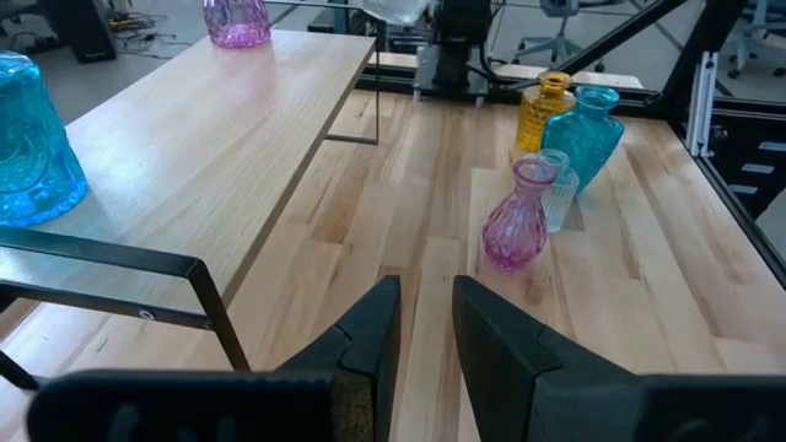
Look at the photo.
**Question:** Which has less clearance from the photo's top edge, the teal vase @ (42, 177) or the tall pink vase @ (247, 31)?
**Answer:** The tall pink vase

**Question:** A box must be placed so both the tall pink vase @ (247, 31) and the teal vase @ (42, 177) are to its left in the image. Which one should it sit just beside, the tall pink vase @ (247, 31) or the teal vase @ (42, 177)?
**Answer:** The tall pink vase

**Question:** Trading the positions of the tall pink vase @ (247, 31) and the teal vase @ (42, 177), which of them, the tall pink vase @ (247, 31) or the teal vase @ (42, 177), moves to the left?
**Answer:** The tall pink vase

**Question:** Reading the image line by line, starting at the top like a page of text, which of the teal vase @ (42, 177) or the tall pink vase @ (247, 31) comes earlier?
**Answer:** The tall pink vase

